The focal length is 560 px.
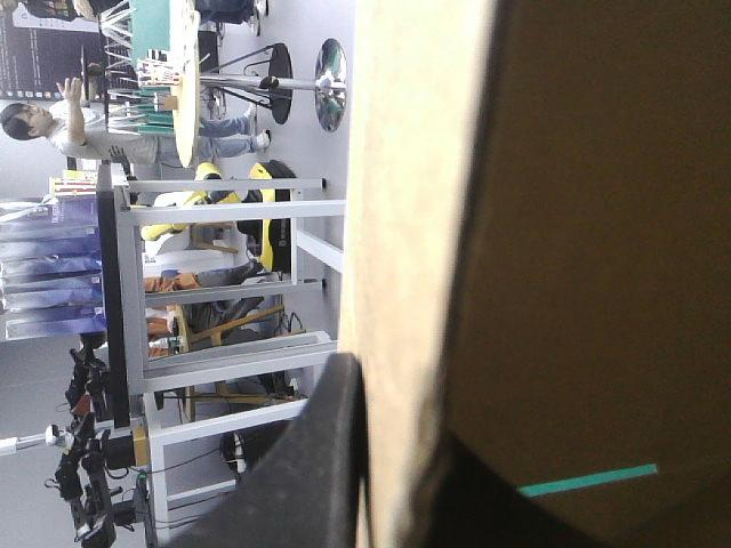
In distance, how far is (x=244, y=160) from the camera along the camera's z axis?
3.848 metres

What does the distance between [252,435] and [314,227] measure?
44.17 inches

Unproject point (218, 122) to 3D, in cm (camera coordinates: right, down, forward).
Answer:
(-90.1, -78.2, 358.6)

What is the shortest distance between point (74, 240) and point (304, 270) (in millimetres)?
1454

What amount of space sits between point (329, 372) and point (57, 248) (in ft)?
7.410

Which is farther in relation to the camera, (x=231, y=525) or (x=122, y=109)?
(x=122, y=109)

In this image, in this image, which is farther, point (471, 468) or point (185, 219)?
point (185, 219)

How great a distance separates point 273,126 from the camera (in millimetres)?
3570

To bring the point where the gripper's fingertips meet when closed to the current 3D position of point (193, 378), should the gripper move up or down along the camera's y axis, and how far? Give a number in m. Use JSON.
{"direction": "down", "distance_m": 0.427}

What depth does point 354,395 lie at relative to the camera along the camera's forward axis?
97mm

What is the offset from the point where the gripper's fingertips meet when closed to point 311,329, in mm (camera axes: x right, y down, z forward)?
(-294, 457, 3180)

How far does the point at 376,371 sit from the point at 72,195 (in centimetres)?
231.8

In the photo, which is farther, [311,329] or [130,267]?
[311,329]

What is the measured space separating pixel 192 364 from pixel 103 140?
173.5 cm

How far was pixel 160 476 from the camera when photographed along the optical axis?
198.4 centimetres

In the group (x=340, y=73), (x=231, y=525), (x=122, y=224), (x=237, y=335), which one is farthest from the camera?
(x=237, y=335)

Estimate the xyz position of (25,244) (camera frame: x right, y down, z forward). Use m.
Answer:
(-1.199, -0.004, 2.041)

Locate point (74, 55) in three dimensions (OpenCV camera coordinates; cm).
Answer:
(-215.6, -144.0, 430.0)

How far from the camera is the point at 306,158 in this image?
3.110 meters

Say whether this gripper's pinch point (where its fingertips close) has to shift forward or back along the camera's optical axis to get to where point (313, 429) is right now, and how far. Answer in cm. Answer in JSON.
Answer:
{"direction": "back", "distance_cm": 3.4}

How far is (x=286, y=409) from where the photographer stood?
2.264 metres

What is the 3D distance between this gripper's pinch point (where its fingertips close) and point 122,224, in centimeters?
173.7

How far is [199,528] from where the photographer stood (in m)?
0.062

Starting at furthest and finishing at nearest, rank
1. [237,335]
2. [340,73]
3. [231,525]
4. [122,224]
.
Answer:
[237,335] > [340,73] > [122,224] > [231,525]

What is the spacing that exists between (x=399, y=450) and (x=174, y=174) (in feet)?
11.567

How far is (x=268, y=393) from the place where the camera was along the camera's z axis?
361.0 cm

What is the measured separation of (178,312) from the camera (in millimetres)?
3387
